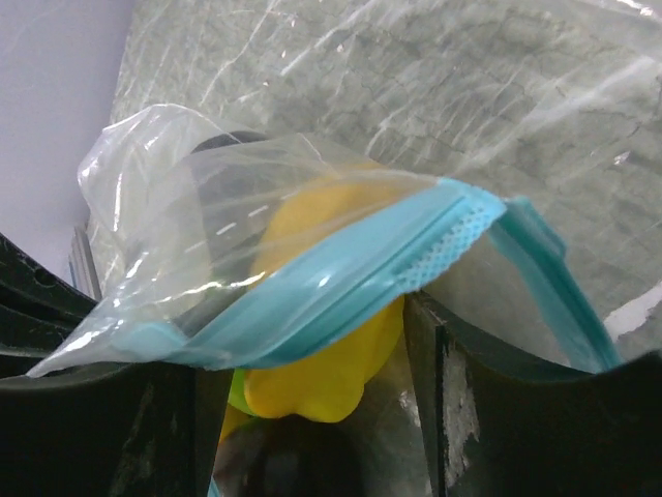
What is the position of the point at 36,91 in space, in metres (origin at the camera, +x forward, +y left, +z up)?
(0.462, 0.347, 0.177)

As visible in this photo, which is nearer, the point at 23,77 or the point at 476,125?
the point at 476,125

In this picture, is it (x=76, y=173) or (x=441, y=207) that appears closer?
(x=441, y=207)

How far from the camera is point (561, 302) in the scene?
0.115 m

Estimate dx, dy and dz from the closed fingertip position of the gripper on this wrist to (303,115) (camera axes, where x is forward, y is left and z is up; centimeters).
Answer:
(5.6, 1.5, 8.3)

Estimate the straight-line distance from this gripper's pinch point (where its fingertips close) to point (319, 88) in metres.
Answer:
0.105

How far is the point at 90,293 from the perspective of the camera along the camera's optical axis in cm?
52.9

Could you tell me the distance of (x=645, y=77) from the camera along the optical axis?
0.337 feet

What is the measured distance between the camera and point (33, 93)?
1.515 feet

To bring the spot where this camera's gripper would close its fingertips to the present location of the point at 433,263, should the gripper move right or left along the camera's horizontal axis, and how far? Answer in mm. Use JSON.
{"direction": "right", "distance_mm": 24}

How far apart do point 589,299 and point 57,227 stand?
67.4 cm

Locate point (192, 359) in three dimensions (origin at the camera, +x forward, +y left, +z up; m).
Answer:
(0.097, 0.035, -0.027)

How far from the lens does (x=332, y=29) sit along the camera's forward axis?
0.191 m

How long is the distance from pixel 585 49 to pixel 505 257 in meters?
0.063

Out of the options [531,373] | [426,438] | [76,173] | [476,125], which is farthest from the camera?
[76,173]

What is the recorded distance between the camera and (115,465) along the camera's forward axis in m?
0.067

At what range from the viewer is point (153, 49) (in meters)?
0.375

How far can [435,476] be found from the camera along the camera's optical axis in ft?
0.347

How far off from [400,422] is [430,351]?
6.3 cm

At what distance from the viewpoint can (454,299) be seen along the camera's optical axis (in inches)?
5.56

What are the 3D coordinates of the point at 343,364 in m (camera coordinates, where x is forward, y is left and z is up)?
(0.131, -0.002, -0.038)

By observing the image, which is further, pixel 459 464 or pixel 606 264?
pixel 606 264

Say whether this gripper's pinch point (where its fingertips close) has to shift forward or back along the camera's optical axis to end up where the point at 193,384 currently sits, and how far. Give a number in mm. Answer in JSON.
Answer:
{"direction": "back", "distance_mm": 49}

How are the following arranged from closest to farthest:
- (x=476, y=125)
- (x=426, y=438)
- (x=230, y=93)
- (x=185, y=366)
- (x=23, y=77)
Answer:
(x=185, y=366) < (x=426, y=438) < (x=476, y=125) < (x=230, y=93) < (x=23, y=77)

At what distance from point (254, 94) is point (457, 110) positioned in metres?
0.141

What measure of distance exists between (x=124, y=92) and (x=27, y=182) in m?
0.211

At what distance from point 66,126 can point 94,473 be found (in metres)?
0.561
